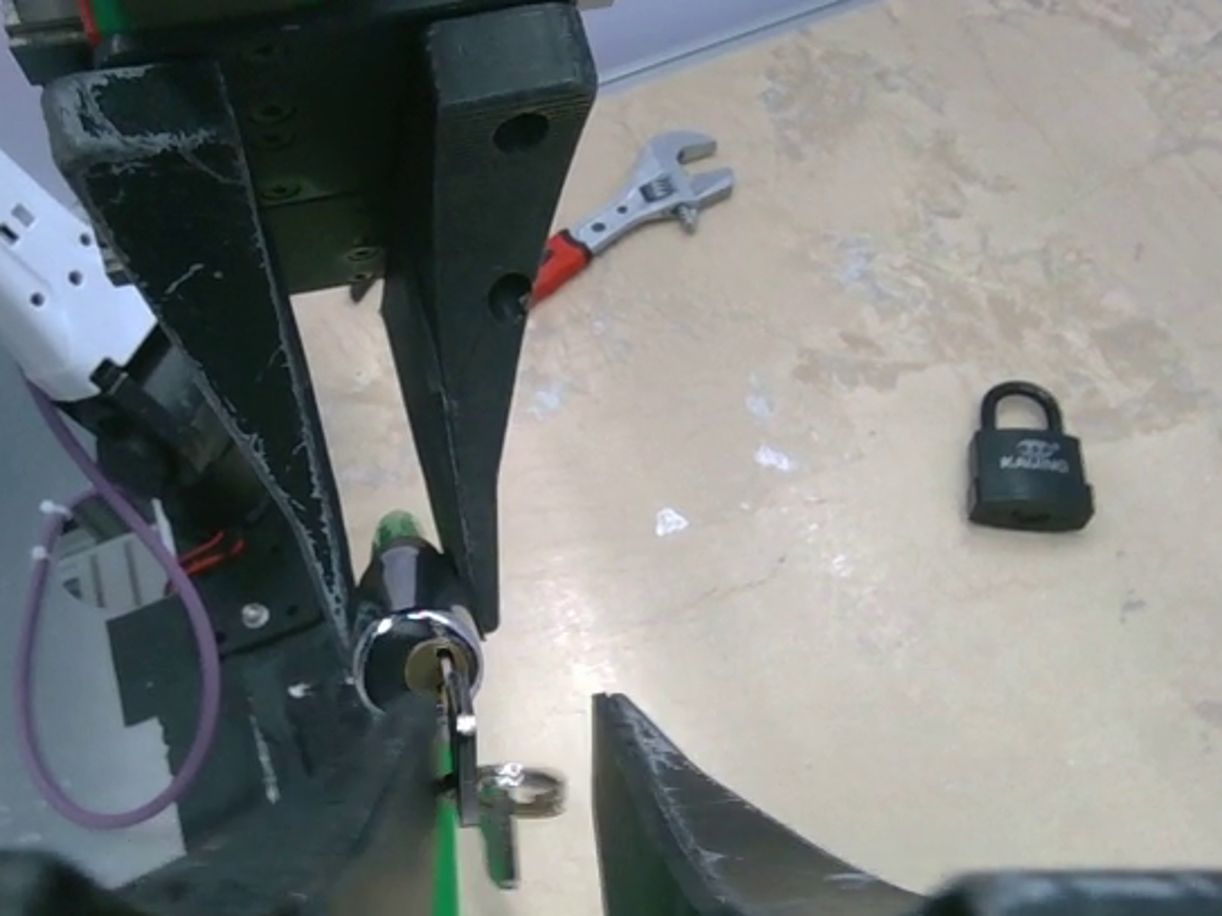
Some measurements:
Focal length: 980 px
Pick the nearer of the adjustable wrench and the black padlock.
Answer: the black padlock
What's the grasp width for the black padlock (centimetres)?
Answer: ~5.4 centimetres
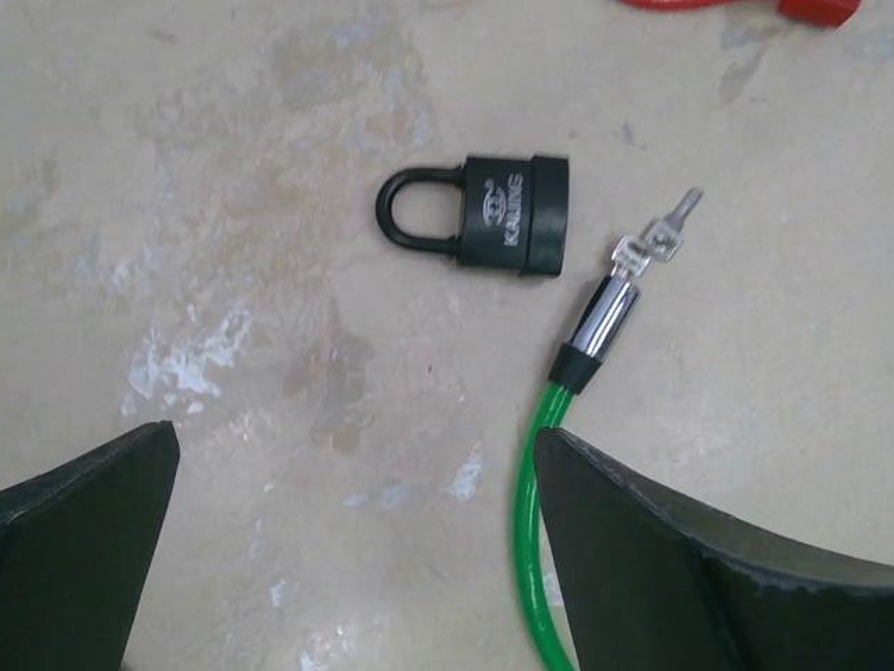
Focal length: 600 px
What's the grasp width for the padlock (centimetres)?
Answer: ~5.0 centimetres
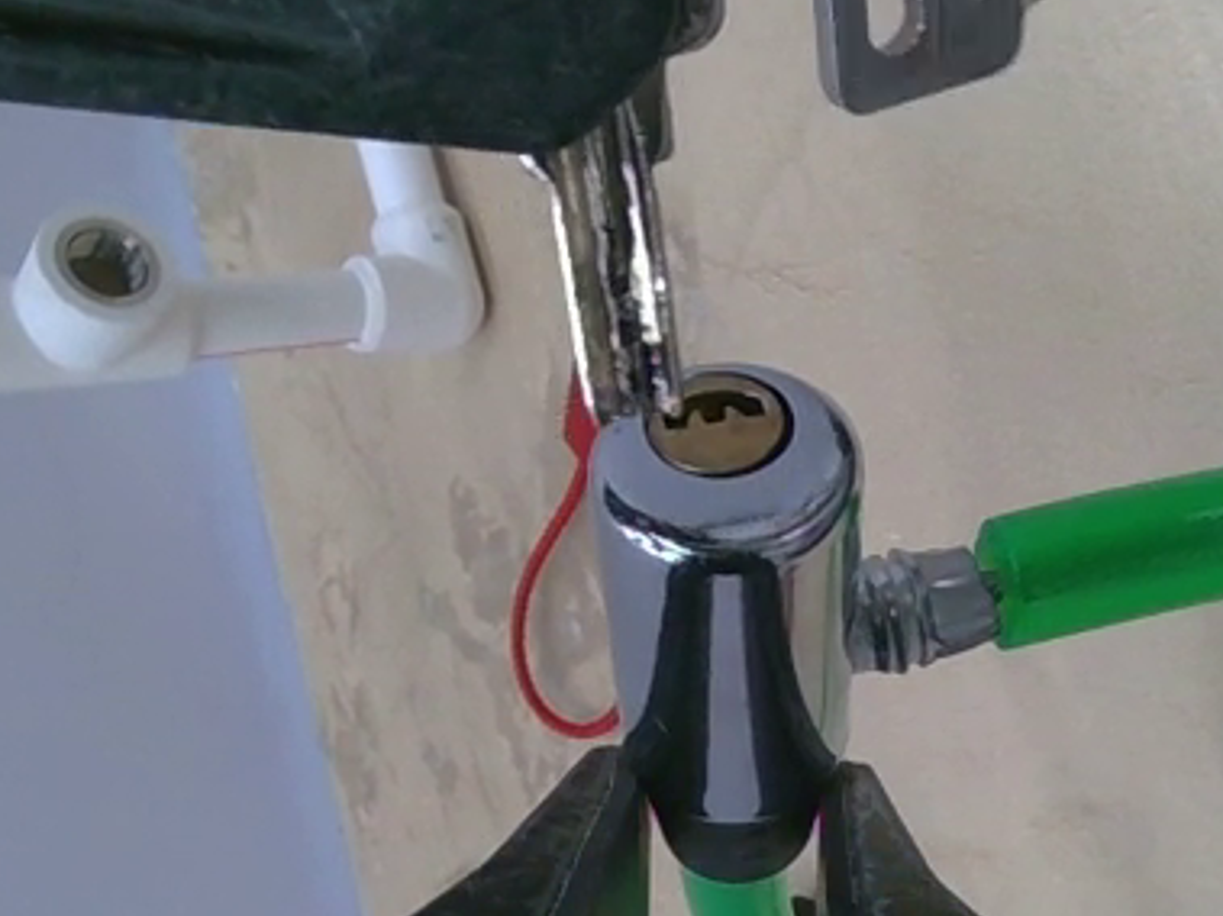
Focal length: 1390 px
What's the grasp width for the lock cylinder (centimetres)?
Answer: ~1.9 centimetres
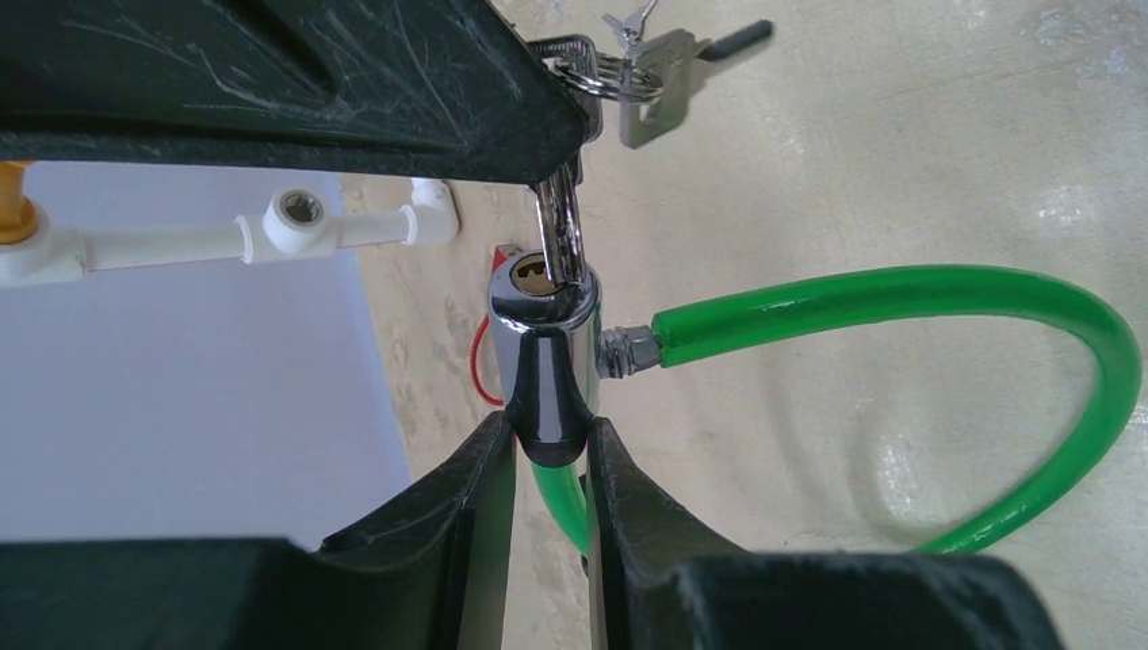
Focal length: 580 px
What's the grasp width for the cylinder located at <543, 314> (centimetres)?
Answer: ~2.0 centimetres
